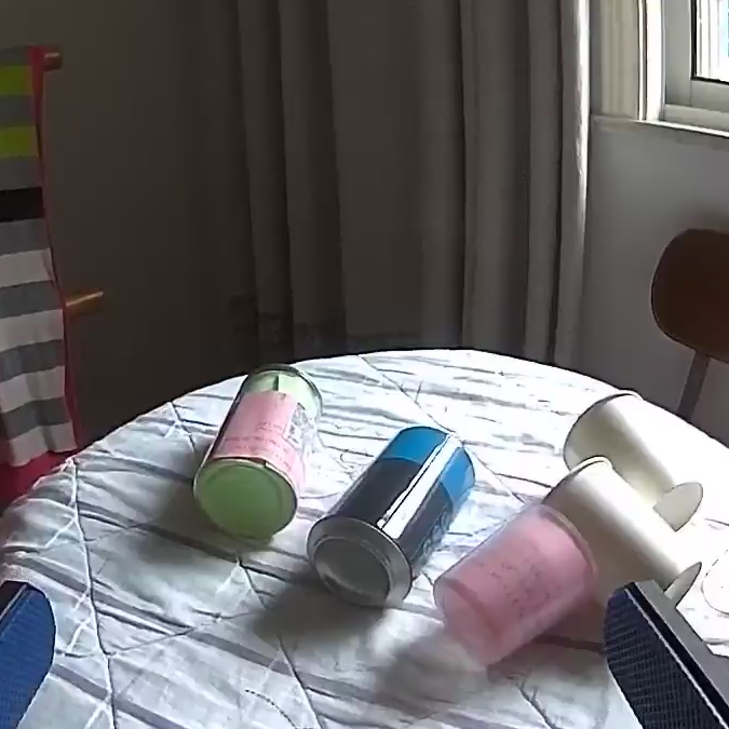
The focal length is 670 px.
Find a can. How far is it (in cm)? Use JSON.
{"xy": [395, 510], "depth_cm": 35.2}
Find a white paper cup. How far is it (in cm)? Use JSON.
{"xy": [611, 431], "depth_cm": 40.4}
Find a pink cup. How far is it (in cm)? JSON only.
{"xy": [528, 578], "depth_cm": 30.5}
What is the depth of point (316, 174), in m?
1.253
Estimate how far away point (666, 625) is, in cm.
8.7
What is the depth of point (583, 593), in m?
0.312
